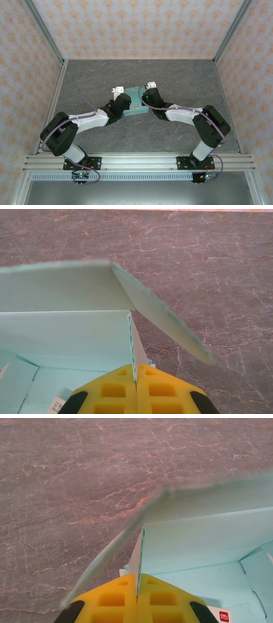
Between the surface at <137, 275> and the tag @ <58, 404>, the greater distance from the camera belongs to the surface at <137, 275>.
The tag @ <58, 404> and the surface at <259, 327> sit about 248 mm from each other.
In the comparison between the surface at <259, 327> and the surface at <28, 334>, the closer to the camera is the surface at <28, 334>.
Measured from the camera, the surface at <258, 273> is 250 mm away.
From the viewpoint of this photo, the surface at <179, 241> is 312 mm away.
